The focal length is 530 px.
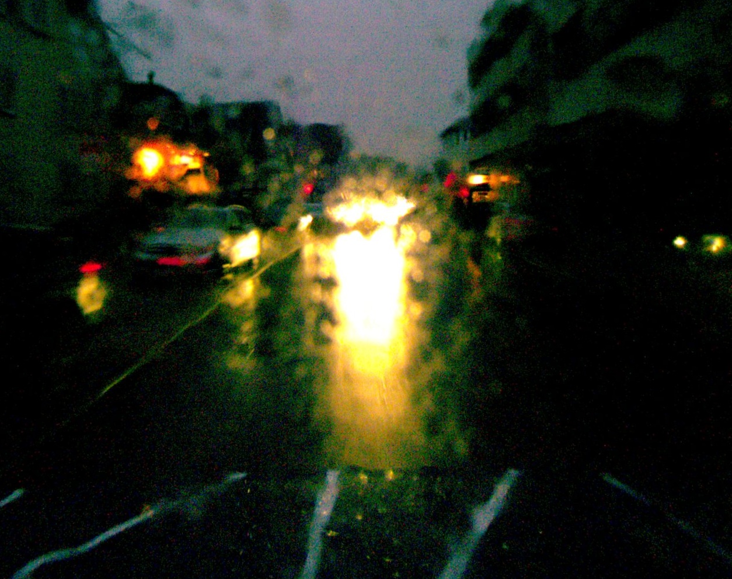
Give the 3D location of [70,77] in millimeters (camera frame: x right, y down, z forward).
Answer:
(-9701, -6821, 15948)

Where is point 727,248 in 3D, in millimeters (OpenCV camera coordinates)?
(7008, -862, 10846)

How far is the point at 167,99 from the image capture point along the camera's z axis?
22.6 metres

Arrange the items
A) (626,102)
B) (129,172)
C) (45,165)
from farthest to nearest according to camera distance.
1. (129,172)
2. (45,165)
3. (626,102)

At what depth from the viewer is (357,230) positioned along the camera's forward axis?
2853 cm

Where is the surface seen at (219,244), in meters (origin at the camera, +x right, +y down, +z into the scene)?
(-2.85, -0.87, 10.02)

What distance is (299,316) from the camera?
7.78 meters

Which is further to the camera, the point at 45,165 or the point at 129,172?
the point at 129,172

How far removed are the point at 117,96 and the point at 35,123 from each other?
868cm

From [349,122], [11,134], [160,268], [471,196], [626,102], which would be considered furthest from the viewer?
[349,122]

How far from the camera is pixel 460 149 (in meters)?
60.0

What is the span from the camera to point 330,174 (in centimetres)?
6575

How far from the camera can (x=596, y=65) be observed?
13417 mm

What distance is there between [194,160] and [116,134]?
5.66m

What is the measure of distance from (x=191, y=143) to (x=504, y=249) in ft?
46.9

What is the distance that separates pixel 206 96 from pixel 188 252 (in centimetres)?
3148

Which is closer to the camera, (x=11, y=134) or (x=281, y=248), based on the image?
(x=11, y=134)

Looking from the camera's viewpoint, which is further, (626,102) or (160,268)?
(626,102)

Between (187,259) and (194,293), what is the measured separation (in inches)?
24.8

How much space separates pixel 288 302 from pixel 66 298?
4821mm

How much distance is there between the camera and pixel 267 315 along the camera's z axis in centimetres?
801

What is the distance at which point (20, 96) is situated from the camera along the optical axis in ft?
45.3

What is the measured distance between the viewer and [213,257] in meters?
9.79
